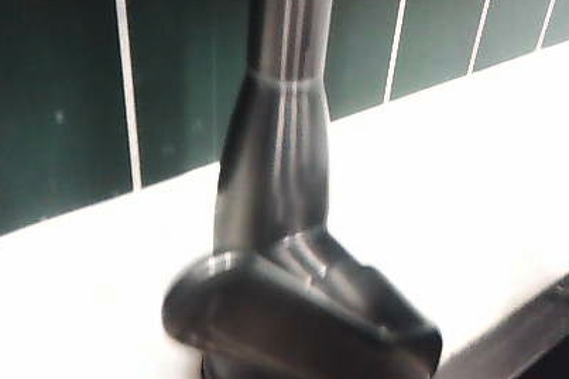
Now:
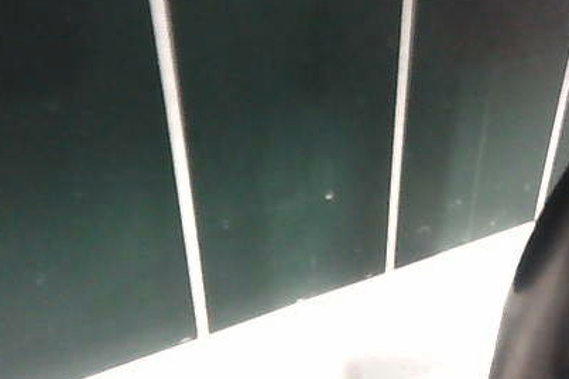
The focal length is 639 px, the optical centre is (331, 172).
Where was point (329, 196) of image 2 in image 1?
[60, 117]
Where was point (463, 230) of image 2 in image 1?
[207, 151]
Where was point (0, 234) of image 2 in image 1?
out of view
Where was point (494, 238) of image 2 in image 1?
hidden
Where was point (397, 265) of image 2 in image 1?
[145, 184]
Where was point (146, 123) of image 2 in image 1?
out of view
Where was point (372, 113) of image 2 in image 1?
[94, 38]
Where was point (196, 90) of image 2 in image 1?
out of view
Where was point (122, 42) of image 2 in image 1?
out of view
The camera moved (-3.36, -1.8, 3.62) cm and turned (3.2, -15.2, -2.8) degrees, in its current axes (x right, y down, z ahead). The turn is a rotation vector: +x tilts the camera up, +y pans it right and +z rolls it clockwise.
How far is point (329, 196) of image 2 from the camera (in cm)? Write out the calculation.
Match in image 1: (60, 117)
Lens distortion: small
Corrected for the turn = (60, 117) rotated by (-3.2, 15.2, 2.8) degrees = (246, 147)
Parallax in x = 246 - 329 = -83 px
Pixels from centre = 246 - 331 = -85 px
Depth = (focal length * move right - pixels from centre * move ahead) / parallax = (639 * (-3.36) - (-85) * 3.62) / (-83) = (-2147.04 - (-307.7)) / (-83) = -1839.34 / (-83) = 22.2 cm
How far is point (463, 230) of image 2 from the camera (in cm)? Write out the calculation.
Match in image 1: (207, 151)
Lens distortion: small
Corrected for the turn = (207, 151) rotated by (-3.2, 15.2, 2.8) degrees = (378, 185)
Parallax in x = 378 - 463 = -85 px
Pixels from centre = 378 - 331 = 47 px
Depth = (focal length * move right - pixels from centre * move ahead) / parallax = (639 * (-3.36) - 47 * 3.62) / (-85) = (-2147.04 - 170.14) / (-85) = -2317.18 / (-85) = 27.3 cm
